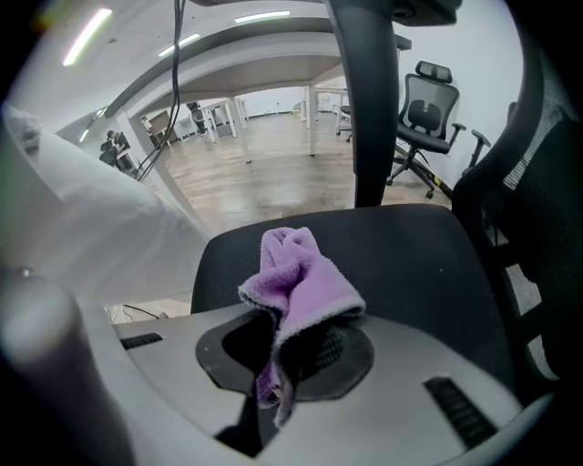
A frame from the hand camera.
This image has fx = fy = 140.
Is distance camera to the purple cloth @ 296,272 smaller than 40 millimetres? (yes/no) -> No
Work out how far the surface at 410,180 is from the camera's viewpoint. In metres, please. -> Approx. 1.019 metres
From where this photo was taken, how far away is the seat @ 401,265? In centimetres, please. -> Approx. 12.0 centimetres
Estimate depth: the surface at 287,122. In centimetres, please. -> Approx. 257.2 centimetres
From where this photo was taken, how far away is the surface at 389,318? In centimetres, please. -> Approx. 9.5 centimetres
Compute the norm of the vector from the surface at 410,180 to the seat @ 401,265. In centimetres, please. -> Approx. 143.7 centimetres
